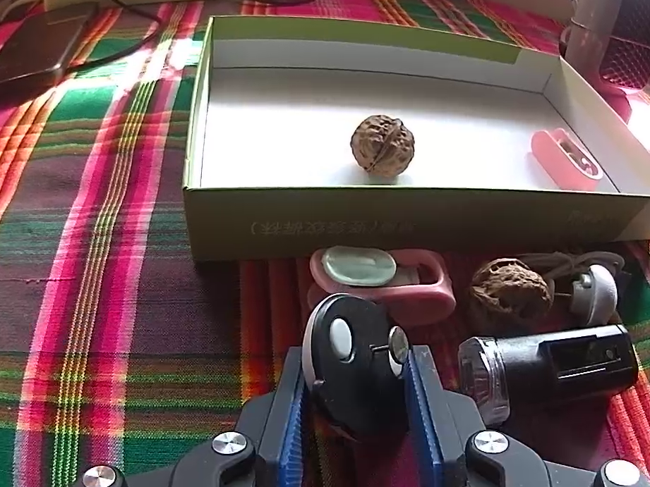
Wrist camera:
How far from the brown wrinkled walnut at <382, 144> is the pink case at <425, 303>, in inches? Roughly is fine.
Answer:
3 in
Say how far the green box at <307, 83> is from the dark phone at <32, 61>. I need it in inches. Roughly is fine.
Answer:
7 in
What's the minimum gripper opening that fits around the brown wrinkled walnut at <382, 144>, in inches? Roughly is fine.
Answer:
1 in
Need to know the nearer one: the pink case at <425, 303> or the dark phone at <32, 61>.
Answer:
the pink case
